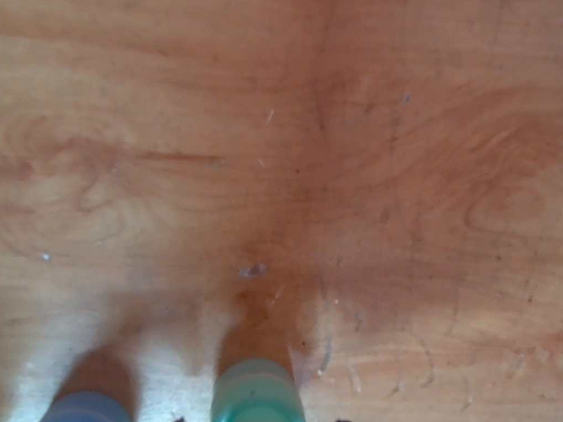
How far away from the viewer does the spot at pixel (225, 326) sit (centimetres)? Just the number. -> 10.5
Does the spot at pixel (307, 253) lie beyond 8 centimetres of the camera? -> Yes.
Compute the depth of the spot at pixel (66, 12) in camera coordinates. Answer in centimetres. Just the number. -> 8.6
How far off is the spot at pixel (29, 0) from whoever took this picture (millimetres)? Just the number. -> 84
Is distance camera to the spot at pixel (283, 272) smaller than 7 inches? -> Yes.
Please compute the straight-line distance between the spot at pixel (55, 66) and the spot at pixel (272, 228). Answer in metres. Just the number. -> 0.064
